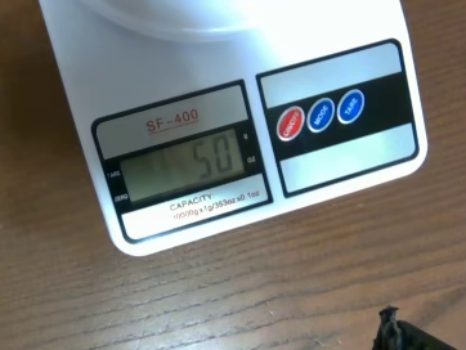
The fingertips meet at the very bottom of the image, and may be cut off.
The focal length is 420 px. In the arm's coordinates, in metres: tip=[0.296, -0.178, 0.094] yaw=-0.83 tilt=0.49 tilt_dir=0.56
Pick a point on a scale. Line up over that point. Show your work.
Scale: pixel (242, 94)
Going straight down, the gripper lands at: (152, 274)
Error right in the image ≈ 0.036 m
Error up in the image ≈ 0.079 m
Image right, in the arm's axes = (cos(yaw), sin(yaw)) = (cos(-0.83), sin(-0.83)) = (0.675, -0.738)
Image up, in the arm's axes = (-sin(yaw), cos(yaw)) = (0.738, 0.675)
Move = error right · image right + error up · image up = 0.036 · (0.675, -0.738) + 0.079 · (0.738, 0.675) = (0.083, 0.027) m
Goal = tip + move = (0.296, -0.178) + (0.083, 0.027) = (0.379, -0.151) m
Length of the move = √(0.083² + 0.027²) = 0.087 m
Already lined up (within 0.02 m)? 0.087 ≥ 0.02, so no
